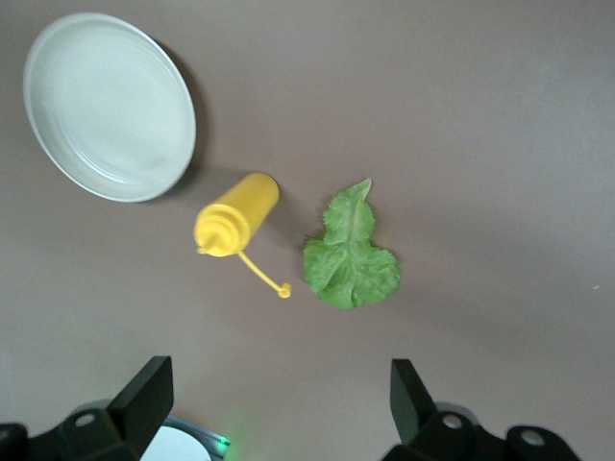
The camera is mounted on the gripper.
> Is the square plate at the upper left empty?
It's empty, but round, not square
> what is distance between the lettuce leaf @ column 350, row 252 and the point at column 302, row 380
Report lengths in inches. Tell me briefly.
Around 9.1 inches, point to point.
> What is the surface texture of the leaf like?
Wrinkled, with visible veins
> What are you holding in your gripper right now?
I'm not holding anything; my gripper is open and empty.
> Distance of the lettuce leaf @ column 350, row 252 from the lens? Report lengths in inches. Tell me briefly.
About 17.5 inches from the camera.
> How far from the camera would you say the point at column 478, row 355 is? Report lengths in inches. Tell me briefly.
The point at column 478, row 355 sits about 19.5 inches away.
